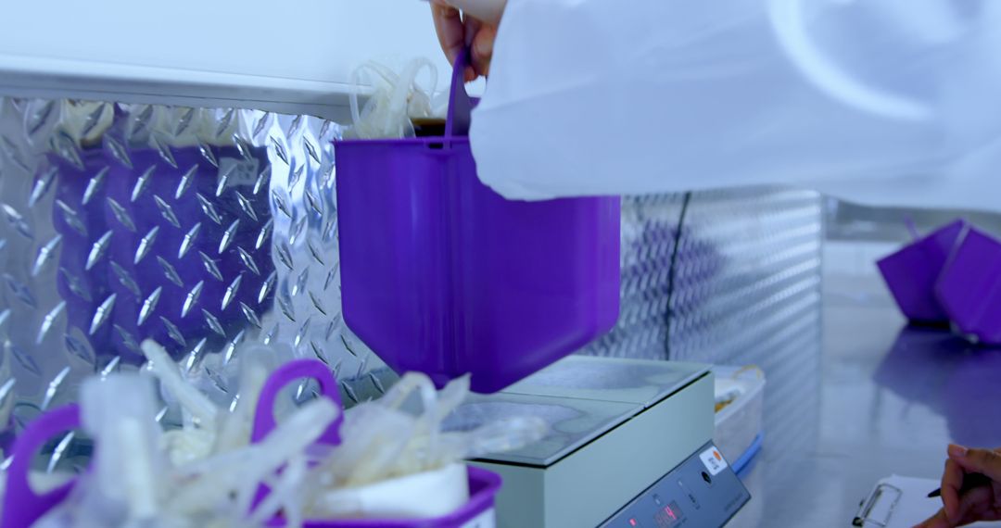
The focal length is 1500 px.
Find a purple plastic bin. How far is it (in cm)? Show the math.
Location: (466, 261)
Endpoints: (337, 189), (601, 333)
Size in the image = √((601 - 337)² + (333 - 189)²) = 301 px
True size ≈ 25.0 cm
Distance = focal length · true size / size in the image = 1500 · 25.0 / 301 = 124.6 cm
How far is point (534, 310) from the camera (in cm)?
125.4
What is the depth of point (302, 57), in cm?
133.0
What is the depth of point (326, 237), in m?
1.380
